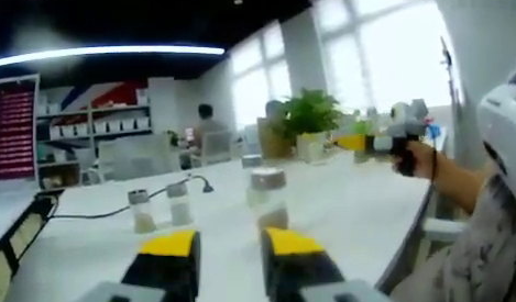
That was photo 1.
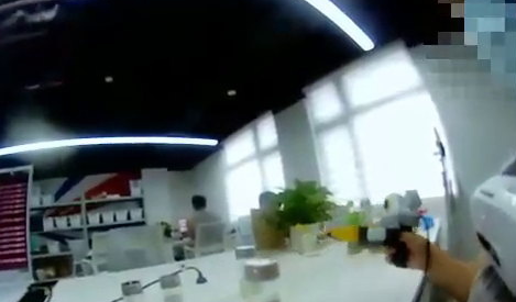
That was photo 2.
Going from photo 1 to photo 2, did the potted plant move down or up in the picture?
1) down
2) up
1)
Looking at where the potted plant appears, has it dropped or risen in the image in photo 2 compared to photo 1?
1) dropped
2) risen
1)
